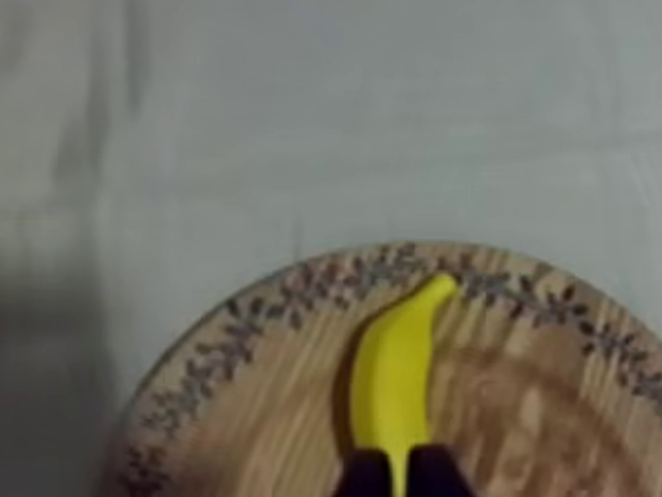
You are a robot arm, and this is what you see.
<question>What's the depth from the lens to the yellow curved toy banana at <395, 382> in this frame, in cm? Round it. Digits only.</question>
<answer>41</answer>
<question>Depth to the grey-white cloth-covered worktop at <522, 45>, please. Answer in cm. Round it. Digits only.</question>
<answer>49</answer>
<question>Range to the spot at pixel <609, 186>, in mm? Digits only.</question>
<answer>472</answer>
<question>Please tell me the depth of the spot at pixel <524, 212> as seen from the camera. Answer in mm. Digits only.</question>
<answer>464</answer>
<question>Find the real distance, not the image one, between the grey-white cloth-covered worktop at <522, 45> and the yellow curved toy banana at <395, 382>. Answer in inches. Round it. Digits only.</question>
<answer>9</answer>
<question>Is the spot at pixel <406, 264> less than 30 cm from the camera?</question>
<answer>no</answer>
